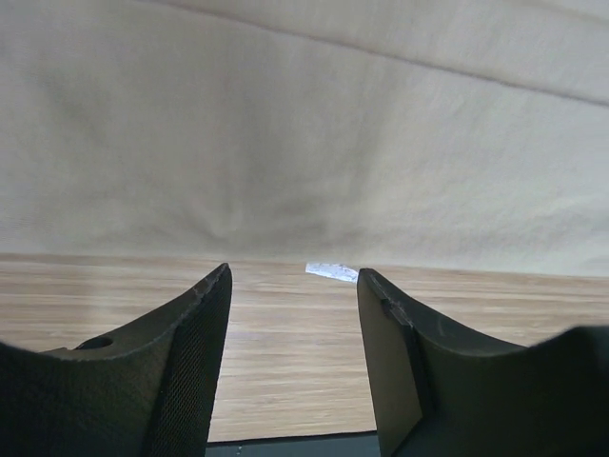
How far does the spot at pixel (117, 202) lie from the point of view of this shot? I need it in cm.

The depth is 15.0 centimeters.

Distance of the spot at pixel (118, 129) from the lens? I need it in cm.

13.6 centimeters.

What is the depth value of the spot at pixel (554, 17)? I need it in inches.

Around 5.7 inches.

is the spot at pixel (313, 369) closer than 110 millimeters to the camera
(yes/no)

no

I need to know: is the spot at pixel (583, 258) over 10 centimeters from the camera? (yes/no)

yes

